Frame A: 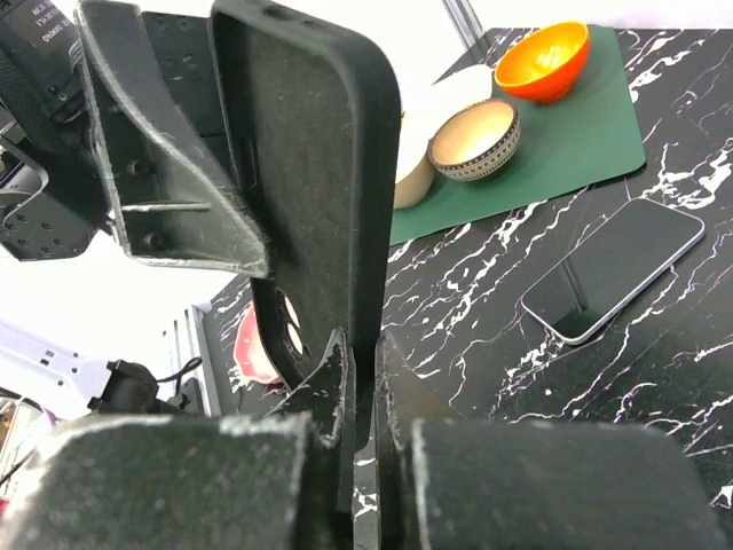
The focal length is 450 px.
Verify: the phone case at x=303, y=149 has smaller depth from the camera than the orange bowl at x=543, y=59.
Yep
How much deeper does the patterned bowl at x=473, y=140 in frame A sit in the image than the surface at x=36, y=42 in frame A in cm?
34.4 centimeters
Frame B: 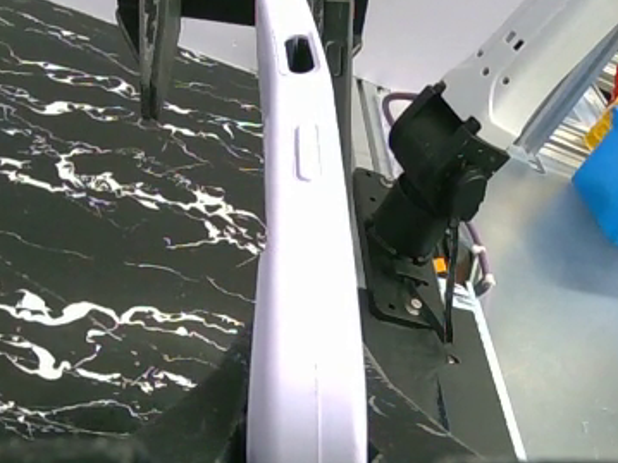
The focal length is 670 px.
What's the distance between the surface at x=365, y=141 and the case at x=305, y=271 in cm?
68.2 centimeters
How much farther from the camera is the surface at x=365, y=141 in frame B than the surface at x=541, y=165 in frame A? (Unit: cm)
24.6 centimeters
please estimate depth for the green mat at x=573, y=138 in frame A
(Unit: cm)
50.6 centimeters
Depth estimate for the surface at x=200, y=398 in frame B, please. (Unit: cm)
9.9 centimeters
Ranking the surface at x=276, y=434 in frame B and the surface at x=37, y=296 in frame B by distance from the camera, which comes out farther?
The surface at x=37, y=296 in frame B
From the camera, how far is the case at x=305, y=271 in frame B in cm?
8.5 centimeters
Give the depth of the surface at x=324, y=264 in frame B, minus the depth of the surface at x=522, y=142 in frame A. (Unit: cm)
-46.5 centimeters
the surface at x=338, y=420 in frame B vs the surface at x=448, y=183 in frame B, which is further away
The surface at x=448, y=183 in frame B
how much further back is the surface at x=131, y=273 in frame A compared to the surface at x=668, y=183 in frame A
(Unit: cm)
37.9 centimeters
